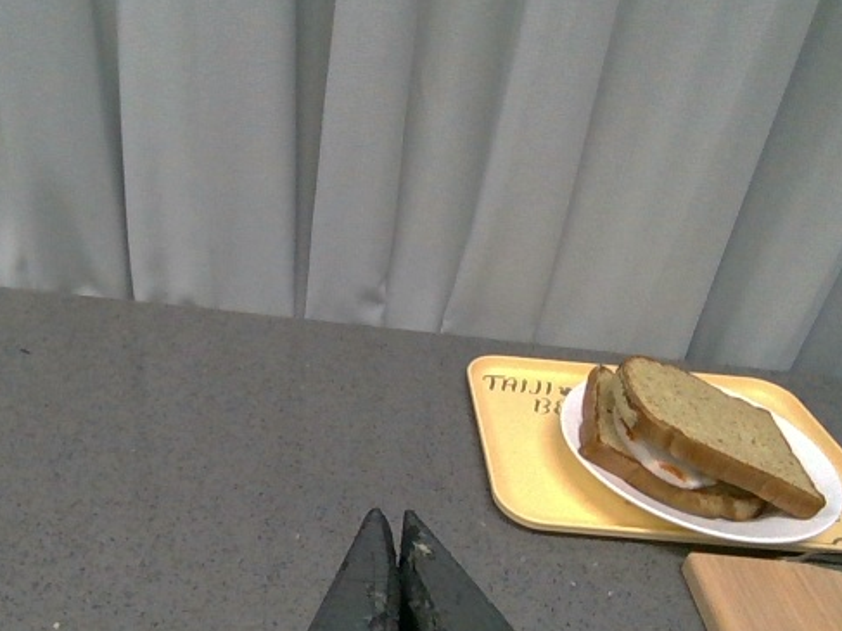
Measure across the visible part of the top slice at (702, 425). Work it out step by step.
True size ≈ 14.4 cm
Edges: (625, 387), (810, 478)
Size in pixels = √((810 - 625)² + (478 - 387)²) = 206 px
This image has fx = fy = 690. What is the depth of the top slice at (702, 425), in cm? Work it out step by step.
Depth = focal length · true size / size in pixels = 690 · 14.4 / 206 = 48.2 cm
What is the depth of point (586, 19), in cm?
53.2
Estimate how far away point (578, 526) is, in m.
0.478
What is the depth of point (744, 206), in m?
0.633
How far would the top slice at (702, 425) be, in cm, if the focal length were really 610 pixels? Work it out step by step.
Depth = focal length · true size / size in pixels = 610 · 14.4 / 206 = 42.6 cm
